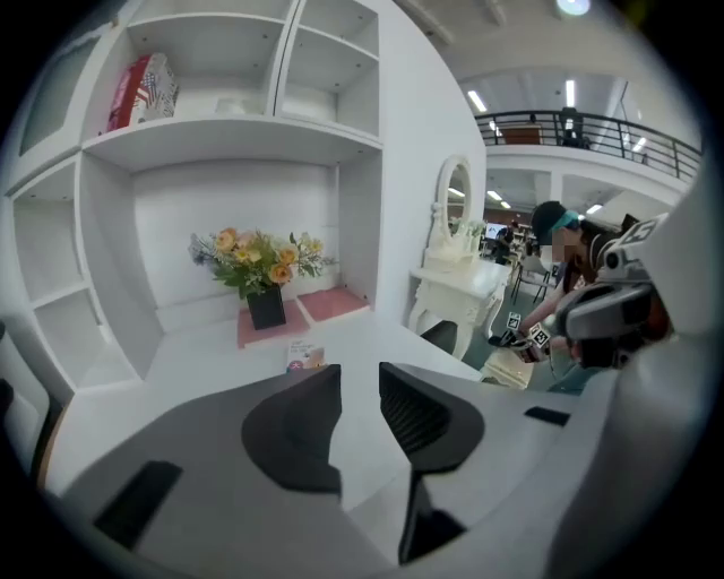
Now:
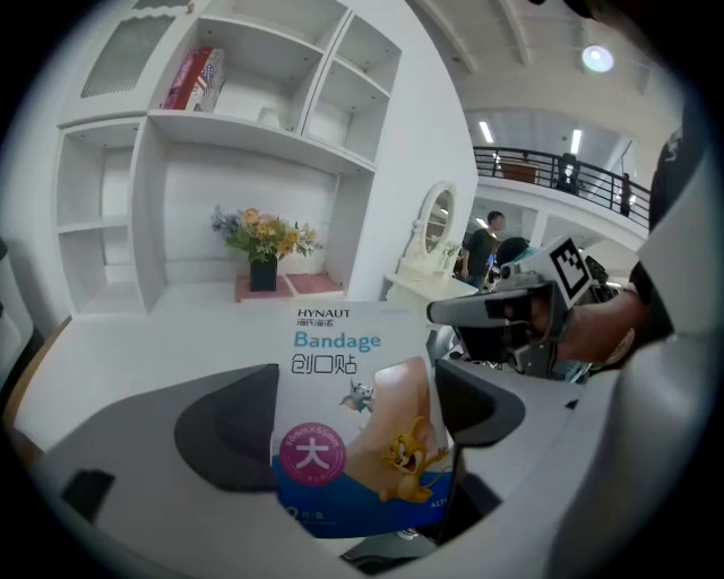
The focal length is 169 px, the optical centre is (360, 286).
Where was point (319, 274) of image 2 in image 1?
[337, 288]
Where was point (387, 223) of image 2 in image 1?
[403, 212]
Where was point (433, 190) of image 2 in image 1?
[446, 166]
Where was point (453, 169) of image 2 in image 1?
[459, 140]
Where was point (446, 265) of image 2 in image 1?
[472, 247]
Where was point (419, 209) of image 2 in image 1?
[434, 190]
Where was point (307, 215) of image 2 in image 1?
[306, 221]
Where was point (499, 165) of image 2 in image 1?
[499, 132]
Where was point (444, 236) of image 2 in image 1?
[465, 216]
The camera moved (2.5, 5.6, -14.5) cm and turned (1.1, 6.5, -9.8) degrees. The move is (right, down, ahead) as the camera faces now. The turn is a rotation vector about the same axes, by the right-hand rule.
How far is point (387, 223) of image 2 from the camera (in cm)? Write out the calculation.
In image 1: (403, 212)
Lens distortion: small
Corrected for the turn = (403, 212) rotated by (-1.1, -6.5, 9.8) degrees = (394, 224)
Parallax in x = 394 - 387 = 7 px, too small to triangulate
Depth ≈ 103.5 cm
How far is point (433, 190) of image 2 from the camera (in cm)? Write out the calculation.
In image 1: (446, 166)
Lens distortion: too large to triangulate
Depth ≈ 117.6 cm
